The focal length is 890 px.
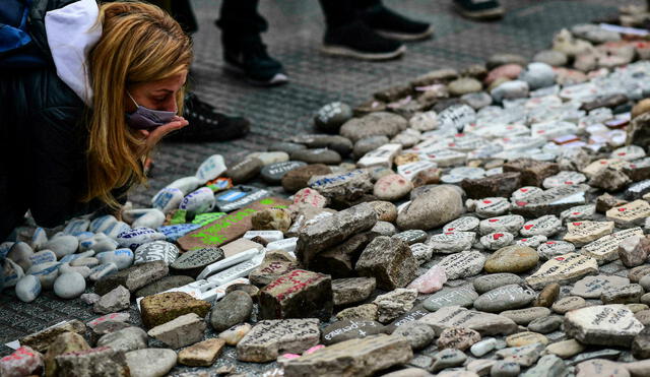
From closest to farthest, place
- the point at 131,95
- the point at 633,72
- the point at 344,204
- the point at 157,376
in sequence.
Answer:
the point at 157,376, the point at 131,95, the point at 344,204, the point at 633,72

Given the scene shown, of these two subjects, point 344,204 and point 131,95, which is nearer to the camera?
point 131,95

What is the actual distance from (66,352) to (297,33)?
147 inches

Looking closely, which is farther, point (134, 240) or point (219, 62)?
point (219, 62)

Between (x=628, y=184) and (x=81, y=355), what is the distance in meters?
2.00

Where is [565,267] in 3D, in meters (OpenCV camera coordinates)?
(0.67, 0.22, 2.48)

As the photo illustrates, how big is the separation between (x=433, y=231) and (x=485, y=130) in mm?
962

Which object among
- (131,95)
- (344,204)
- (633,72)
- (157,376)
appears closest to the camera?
(157,376)

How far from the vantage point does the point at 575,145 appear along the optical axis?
349 centimetres

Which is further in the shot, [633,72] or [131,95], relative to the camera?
[633,72]

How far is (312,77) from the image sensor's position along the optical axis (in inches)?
186

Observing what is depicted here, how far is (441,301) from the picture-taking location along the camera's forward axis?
2396mm

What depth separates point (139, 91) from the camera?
2.56 meters

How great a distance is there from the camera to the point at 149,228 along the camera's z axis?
303 centimetres

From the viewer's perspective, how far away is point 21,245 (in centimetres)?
285

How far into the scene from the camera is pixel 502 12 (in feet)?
18.8

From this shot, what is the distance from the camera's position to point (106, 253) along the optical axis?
9.19 feet

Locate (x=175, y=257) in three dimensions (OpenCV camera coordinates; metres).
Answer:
(-0.48, 0.22, 2.81)

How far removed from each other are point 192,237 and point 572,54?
2.63 m

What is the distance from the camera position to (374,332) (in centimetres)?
224

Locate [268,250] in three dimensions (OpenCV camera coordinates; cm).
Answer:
(-18, 20, 281)

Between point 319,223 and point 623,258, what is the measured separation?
87cm

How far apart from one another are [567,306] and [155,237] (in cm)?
136
